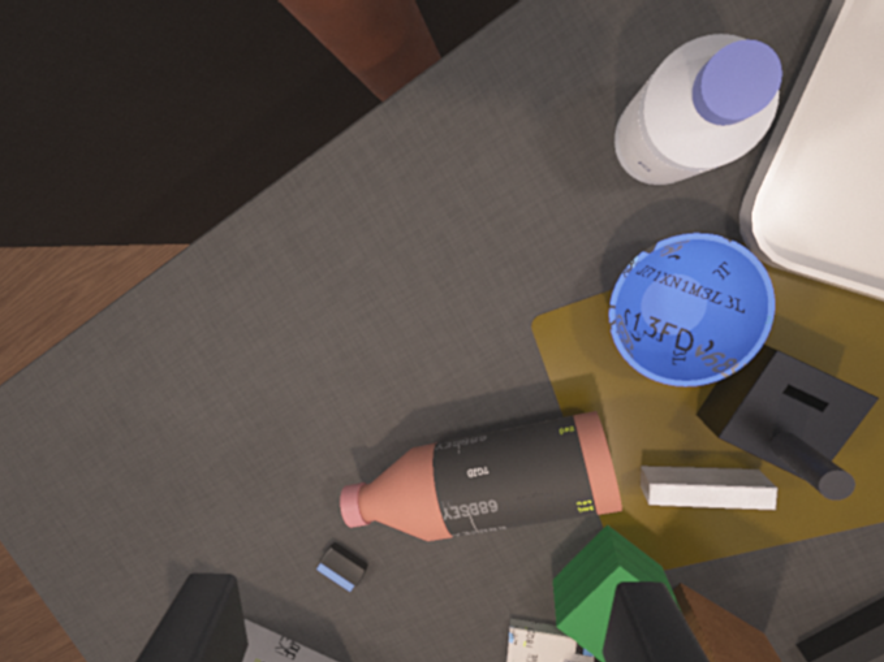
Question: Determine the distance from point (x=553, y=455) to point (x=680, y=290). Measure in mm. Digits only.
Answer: 136

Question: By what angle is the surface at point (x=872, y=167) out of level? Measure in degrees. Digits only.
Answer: 0

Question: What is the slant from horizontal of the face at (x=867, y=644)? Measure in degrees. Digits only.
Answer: 0

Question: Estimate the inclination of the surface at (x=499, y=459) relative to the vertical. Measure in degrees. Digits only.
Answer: 44

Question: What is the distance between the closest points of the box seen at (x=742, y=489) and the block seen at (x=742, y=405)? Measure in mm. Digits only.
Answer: 15

